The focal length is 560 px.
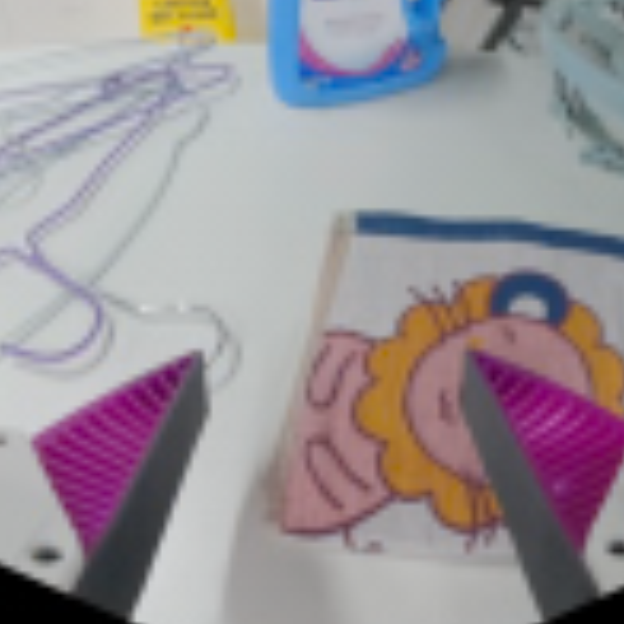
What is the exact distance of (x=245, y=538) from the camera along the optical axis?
218 millimetres

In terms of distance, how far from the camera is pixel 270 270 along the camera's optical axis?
313mm

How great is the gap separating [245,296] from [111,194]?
132mm

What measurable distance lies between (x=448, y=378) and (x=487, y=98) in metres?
0.28

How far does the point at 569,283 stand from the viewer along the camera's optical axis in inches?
11.22

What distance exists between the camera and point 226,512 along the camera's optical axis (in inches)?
8.88

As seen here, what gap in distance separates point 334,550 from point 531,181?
0.897 feet

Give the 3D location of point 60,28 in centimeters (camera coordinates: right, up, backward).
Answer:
(-85.3, 87.1, -152.7)

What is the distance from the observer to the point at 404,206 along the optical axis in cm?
34.4

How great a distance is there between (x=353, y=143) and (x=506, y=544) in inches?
11.46

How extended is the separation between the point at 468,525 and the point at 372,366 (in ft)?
0.30

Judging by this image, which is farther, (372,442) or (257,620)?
(372,442)

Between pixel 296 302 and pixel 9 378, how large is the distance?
161mm

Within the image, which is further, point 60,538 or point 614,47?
point 614,47

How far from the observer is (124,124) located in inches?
16.06

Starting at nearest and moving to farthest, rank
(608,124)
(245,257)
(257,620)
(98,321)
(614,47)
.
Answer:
(257,620) < (98,321) < (245,257) < (608,124) < (614,47)

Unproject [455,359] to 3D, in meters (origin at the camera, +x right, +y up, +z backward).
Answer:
(0.068, -0.025, -0.264)

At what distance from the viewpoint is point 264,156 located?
380 millimetres

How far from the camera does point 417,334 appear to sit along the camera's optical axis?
0.904ft

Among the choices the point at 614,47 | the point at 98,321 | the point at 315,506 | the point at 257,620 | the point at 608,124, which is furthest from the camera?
the point at 614,47

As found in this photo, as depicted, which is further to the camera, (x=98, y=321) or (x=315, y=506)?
(x=98, y=321)

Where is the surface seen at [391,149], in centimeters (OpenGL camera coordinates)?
(5.7, 11.4, -38.2)

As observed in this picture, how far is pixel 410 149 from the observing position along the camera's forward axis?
382 millimetres
